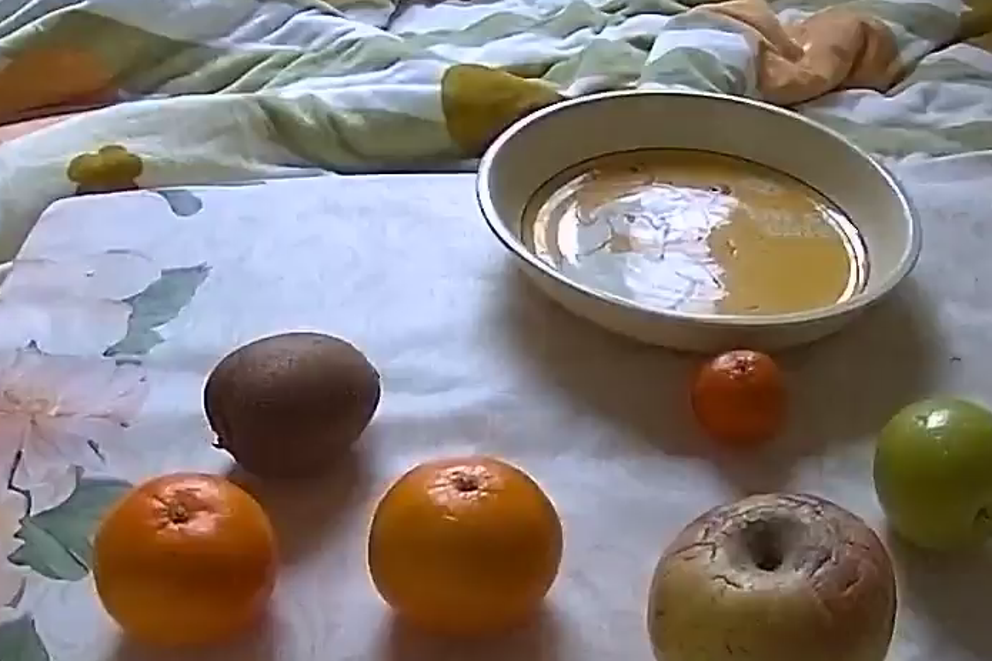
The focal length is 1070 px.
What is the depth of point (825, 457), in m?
0.378
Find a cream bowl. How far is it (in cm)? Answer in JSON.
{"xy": [558, 137], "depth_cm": 50.3}
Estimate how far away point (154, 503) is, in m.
0.316
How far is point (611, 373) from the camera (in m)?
0.413
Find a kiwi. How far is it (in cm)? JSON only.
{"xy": [289, 401], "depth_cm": 36.3}
